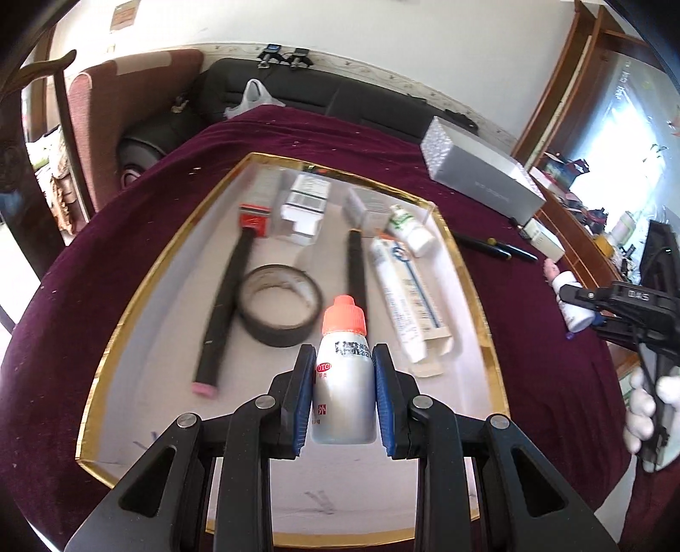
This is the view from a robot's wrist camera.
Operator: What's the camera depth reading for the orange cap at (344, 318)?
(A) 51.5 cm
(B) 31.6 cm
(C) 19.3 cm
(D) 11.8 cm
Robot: D
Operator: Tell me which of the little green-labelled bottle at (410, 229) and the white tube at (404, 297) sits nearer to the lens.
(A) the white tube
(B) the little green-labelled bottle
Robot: A
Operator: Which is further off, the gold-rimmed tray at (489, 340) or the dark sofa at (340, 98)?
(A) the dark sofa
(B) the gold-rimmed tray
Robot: A
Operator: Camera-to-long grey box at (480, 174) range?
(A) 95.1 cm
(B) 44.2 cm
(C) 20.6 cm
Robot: B
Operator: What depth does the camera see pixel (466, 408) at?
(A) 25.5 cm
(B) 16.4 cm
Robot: B
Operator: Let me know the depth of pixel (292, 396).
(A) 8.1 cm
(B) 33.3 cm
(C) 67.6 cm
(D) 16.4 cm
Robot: A
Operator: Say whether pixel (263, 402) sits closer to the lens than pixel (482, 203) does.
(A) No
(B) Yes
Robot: B
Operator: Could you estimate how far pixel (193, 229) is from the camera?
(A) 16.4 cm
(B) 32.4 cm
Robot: A
